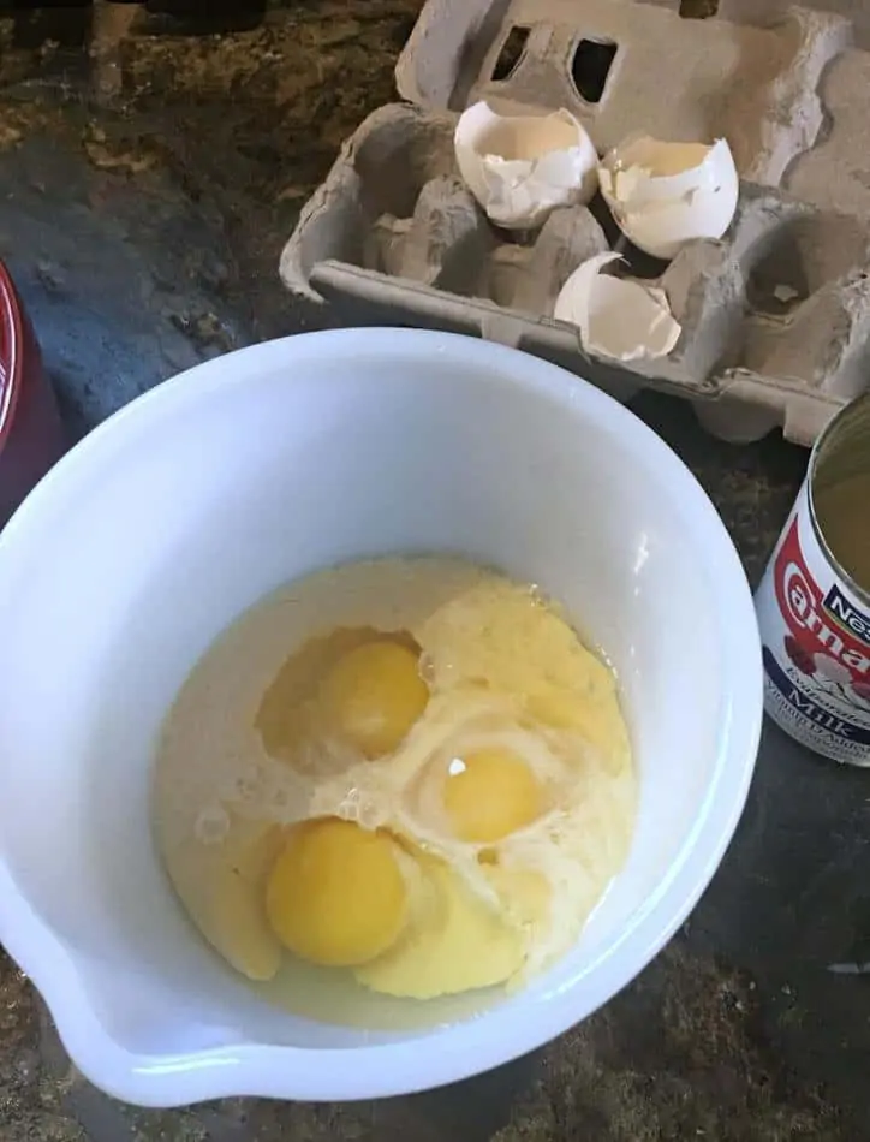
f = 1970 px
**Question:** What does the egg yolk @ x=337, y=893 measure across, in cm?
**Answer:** 4.0 cm

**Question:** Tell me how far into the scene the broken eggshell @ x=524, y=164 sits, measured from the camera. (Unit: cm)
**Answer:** The broken eggshell @ x=524, y=164 sits about 58.4 cm away.

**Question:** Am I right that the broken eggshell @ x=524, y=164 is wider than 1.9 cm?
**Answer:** Yep.

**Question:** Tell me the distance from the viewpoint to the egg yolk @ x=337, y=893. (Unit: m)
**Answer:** 0.525 m from the camera.

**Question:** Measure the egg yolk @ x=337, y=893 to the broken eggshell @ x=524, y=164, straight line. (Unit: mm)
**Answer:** Around 221 mm, point to point.

